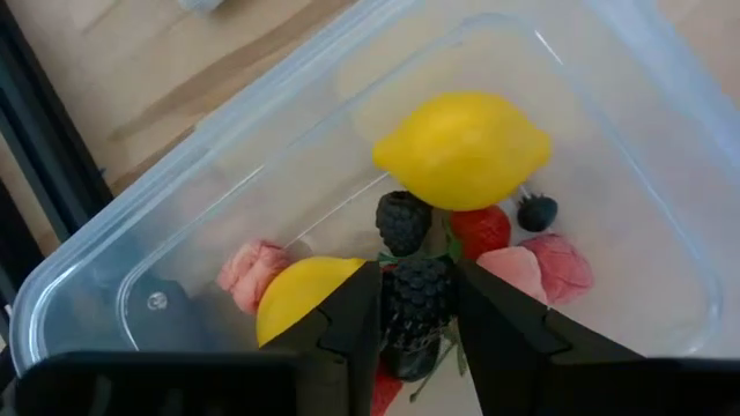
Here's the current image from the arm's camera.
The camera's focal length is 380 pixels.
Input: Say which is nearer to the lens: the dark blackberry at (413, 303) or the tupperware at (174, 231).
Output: The dark blackberry
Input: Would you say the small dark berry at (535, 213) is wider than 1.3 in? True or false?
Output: False
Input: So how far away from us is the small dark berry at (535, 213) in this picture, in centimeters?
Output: 15.0 cm
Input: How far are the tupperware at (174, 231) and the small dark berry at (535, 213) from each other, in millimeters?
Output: 169 mm
